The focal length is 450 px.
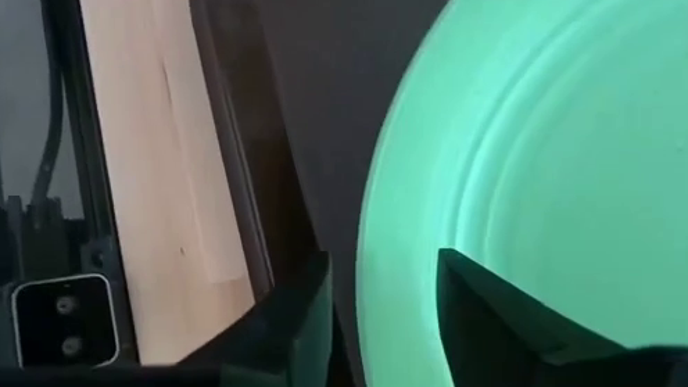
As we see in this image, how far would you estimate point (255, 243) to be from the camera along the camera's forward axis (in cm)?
17.2

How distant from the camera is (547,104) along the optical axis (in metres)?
0.145

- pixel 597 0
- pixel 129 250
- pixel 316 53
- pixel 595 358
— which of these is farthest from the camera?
pixel 129 250

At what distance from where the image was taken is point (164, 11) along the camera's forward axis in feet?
0.737

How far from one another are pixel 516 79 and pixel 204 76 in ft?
0.402

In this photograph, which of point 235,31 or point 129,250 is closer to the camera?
point 235,31

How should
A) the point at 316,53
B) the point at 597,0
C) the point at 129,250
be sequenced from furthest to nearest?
the point at 129,250 → the point at 316,53 → the point at 597,0

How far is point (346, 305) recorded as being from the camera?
176 millimetres

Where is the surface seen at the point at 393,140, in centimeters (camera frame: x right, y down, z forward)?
(1.4, -1.6, 13.2)

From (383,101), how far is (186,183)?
0.341 ft

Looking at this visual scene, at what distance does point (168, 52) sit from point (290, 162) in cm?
9.5

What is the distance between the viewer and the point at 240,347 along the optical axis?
6.1 centimetres

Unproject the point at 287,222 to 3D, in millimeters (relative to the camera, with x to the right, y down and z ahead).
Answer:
(-22, 11, 178)

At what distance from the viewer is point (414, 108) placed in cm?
13.2

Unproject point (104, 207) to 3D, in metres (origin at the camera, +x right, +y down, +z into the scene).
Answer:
(-0.127, 0.007, 0.235)

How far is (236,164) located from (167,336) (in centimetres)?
9.7

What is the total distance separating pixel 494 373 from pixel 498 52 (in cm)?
9.9

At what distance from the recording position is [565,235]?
0.471 feet

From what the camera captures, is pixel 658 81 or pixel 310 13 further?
pixel 310 13

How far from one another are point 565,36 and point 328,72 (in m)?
0.087

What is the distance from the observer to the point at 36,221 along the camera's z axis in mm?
208

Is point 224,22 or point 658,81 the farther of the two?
point 224,22

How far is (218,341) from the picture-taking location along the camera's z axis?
0.206ft
